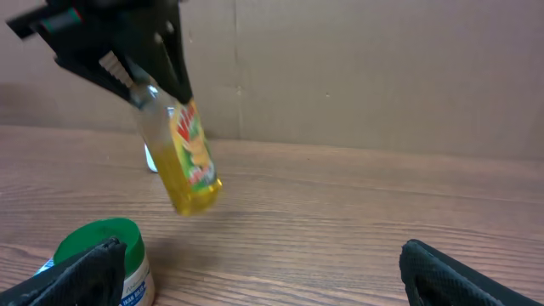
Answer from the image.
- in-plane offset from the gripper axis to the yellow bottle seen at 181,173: Left by 81 mm and down by 51 mm
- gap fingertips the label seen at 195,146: 175 mm
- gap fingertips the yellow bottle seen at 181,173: 175 mm
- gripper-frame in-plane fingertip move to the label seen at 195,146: Left by 69 mm and down by 29 mm
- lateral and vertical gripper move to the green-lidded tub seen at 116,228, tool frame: Left by 144 mm and down by 100 mm
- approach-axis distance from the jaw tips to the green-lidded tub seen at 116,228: 130 mm
